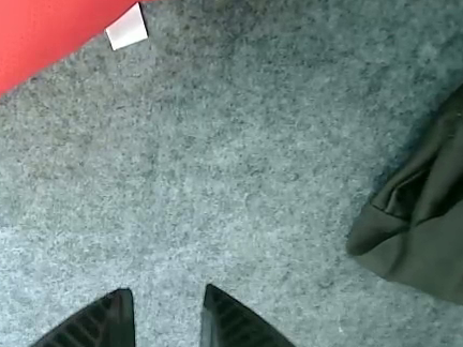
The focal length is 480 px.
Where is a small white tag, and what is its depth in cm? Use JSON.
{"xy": [125, 27], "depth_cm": 17.7}
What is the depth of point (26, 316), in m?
0.225
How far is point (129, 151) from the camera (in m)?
0.197
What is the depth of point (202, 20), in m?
0.179
